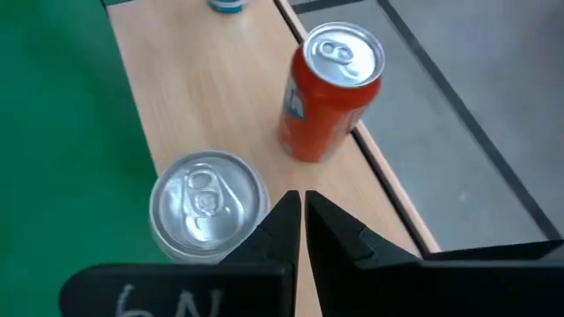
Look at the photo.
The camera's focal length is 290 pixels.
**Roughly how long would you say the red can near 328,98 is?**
about 4.8 inches

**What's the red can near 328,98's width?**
about 2.3 inches

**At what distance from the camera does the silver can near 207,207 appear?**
about 5.6 inches

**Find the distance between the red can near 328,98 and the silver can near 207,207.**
about 4.0 inches

